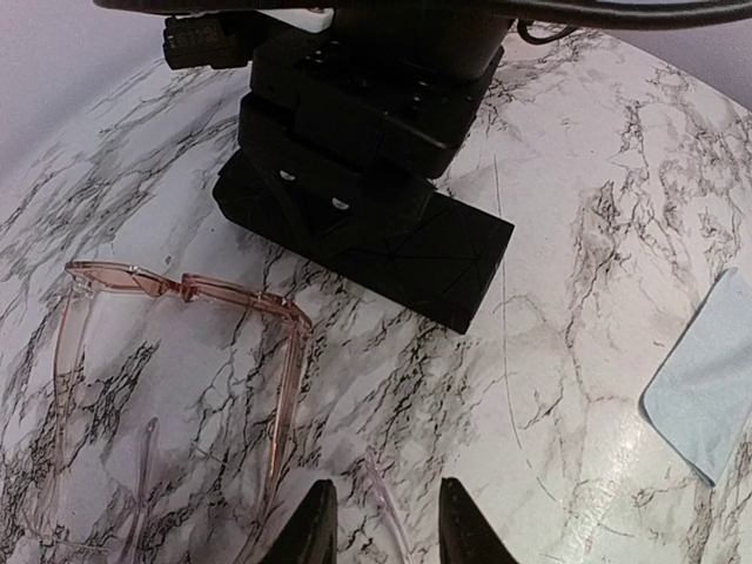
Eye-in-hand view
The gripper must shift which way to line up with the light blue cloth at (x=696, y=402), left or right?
It's right for the light blue cloth at (x=696, y=402).
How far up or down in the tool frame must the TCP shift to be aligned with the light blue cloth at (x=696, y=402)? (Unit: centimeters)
Go 3.7 cm down.
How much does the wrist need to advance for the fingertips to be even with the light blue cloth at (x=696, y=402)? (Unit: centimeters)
6.2 cm or so.
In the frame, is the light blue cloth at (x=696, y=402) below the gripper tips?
No.
